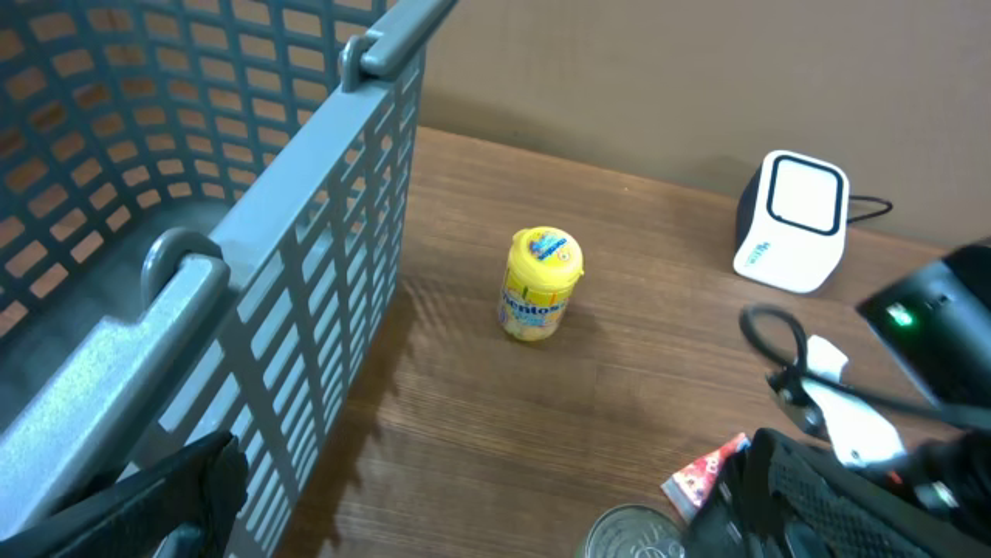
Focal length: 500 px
I'm trying to aim at the red packet — tell me the sideways and up/down shift.
0.142m to the right and 0.222m down
